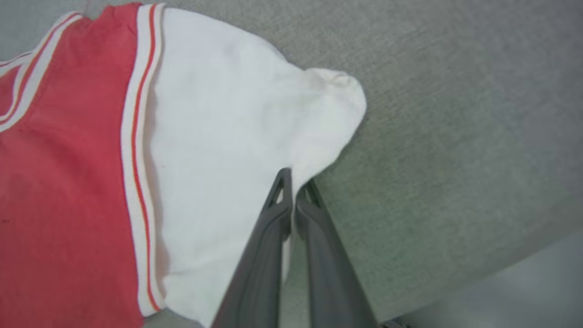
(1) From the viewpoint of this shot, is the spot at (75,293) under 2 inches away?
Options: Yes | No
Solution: No
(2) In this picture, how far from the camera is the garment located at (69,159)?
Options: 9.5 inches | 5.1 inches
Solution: 5.1 inches
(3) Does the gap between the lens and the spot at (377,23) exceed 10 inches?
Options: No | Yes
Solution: No
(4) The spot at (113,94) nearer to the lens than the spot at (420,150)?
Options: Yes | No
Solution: No
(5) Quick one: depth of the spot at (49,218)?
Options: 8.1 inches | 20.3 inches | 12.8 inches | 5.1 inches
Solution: 5.1 inches
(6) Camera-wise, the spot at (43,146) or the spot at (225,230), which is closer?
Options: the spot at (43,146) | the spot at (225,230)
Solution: the spot at (225,230)
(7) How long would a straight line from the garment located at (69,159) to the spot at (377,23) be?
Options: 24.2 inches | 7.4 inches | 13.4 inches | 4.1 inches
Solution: 7.4 inches
